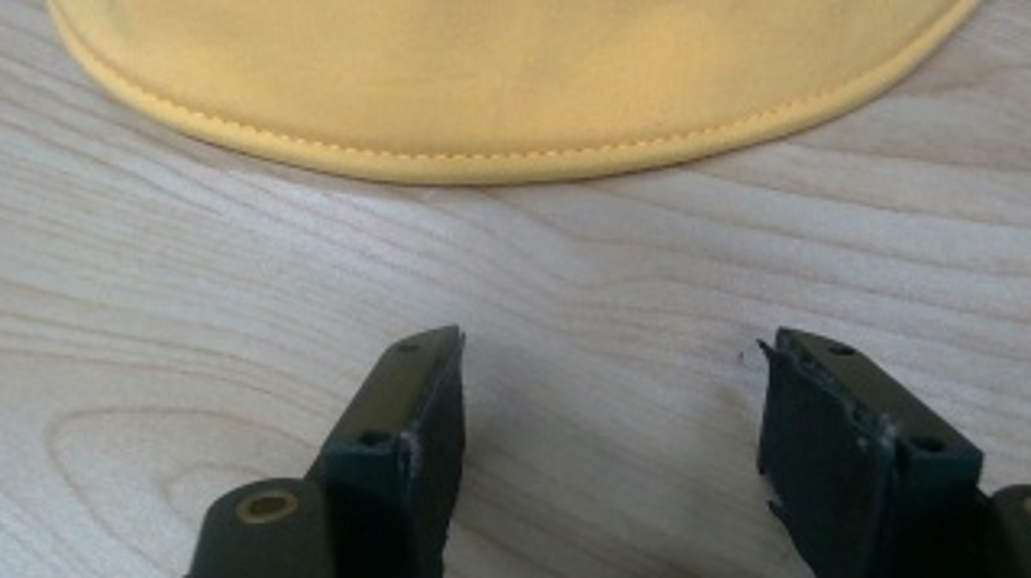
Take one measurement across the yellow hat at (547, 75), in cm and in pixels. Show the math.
Real size ≈ 14.8 cm
Edges: (95, 75), (903, 75)
Size in pixels = 903 − 95 = 808 px
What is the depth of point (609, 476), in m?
0.109
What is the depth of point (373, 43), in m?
0.115
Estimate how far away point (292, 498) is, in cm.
6.7
